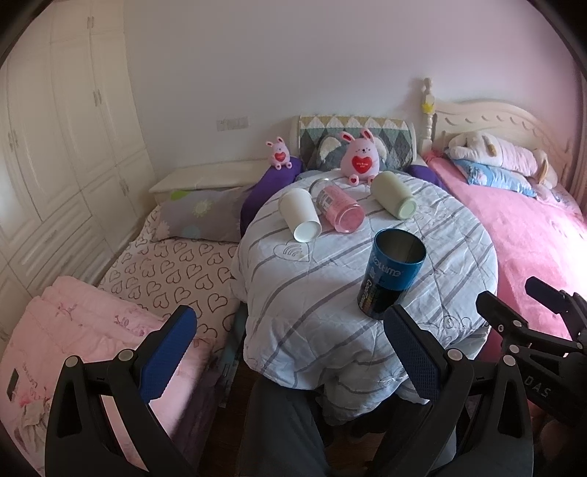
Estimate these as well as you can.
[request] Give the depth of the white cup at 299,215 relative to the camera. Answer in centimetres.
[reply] 40.8 centimetres.
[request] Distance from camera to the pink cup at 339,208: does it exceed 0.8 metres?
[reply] No.
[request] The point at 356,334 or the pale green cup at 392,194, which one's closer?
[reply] The point at 356,334.
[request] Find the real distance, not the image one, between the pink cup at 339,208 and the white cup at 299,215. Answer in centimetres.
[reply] 7.4 centimetres.
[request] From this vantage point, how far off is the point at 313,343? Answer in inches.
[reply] 12.5 inches.
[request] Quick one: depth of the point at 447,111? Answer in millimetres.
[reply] 991 millimetres.
